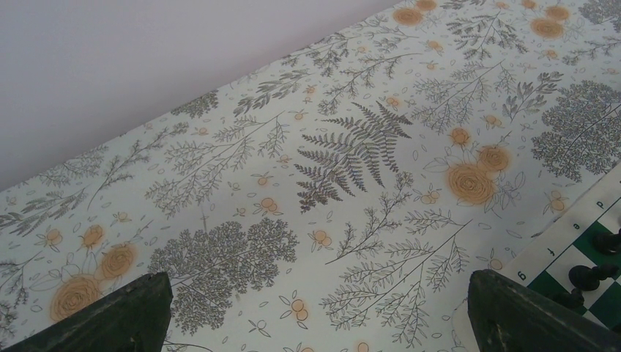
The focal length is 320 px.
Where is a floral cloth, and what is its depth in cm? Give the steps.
Position in the image: (357, 177)
Edge pixels: (36, 176), (600, 176)
Size in pixels = 600 - 36 = 564 px
Real size ≈ 56.5 cm
Depth = focal length * real size / size in pixels = 320 * 56.5 / 564 = 32.1 cm
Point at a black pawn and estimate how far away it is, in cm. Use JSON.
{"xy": [585, 276], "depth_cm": 24.4}
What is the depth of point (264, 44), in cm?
39.1
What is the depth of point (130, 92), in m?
0.339
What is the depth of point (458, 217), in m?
0.286
